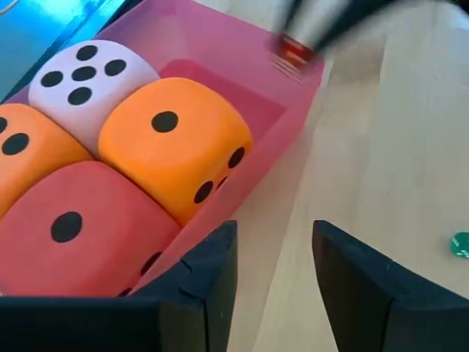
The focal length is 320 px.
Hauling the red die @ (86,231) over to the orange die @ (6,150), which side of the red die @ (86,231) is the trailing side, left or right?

right

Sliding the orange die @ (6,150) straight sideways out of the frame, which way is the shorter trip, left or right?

left

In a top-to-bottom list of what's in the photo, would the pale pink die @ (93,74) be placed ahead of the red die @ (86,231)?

yes

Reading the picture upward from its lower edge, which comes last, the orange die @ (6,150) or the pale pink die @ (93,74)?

the pale pink die

